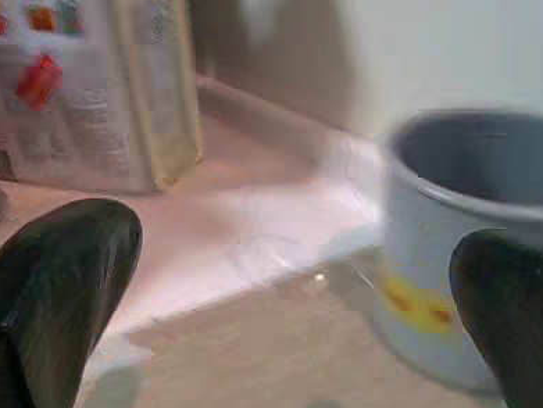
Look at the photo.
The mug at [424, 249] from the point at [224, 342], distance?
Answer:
The 3D distance between the mug at [424, 249] and the point at [224, 342] comes to 89 millimeters.
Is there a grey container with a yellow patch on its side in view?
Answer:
Yes, on the right.
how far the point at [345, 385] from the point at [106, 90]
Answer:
The real-world distance between the point at [345, 385] and the point at [106, 90] is approximately 197 millimeters.
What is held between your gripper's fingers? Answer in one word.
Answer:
Nothing
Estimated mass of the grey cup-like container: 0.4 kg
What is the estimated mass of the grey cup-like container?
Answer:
The grey cup-like container has an estimated mass of 0.4 kg.
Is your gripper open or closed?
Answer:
It is open.
